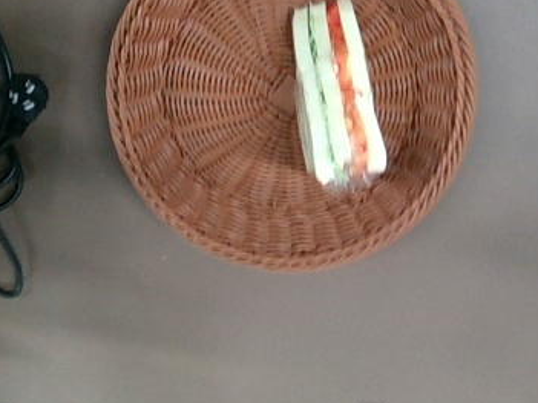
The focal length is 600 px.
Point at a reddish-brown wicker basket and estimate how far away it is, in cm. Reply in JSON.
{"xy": [200, 74], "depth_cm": 50.8}
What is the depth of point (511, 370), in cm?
61.8
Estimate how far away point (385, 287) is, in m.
0.59
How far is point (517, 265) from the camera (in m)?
0.58
